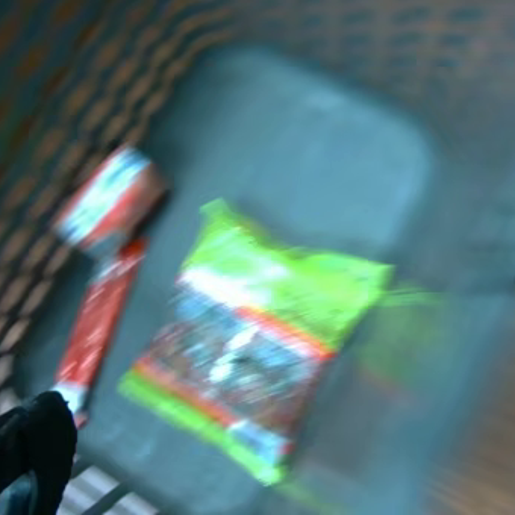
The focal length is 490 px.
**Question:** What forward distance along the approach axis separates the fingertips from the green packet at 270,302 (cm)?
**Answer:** approximately 24.1 cm

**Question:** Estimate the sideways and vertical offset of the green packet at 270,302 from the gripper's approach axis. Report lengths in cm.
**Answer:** left by 3.7 cm, down by 12.9 cm

